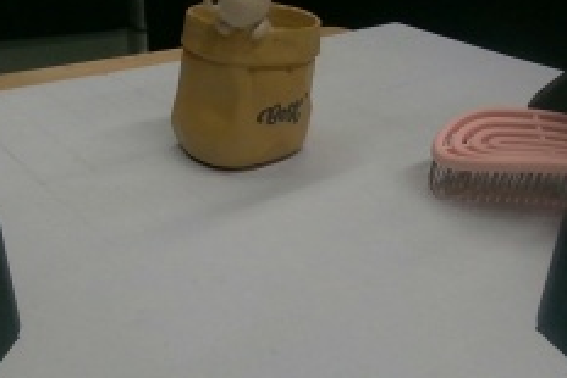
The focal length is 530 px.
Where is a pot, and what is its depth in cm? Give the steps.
Position in the image: (245, 84)
Edge pixels: (183, 64), (311, 80)
Span in pixels = sqrt((311 - 183)^2 + (80 - 64)^2) = 129 px
True span ≈ 7.3 cm
Depth = focal length * true span / span in pixels = 530 * 7.3 / 129 = 30.0 cm
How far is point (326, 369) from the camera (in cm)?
18.9
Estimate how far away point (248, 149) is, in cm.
30.0
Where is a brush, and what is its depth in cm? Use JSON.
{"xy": [516, 152], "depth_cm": 28.6}
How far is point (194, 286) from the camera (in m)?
0.222
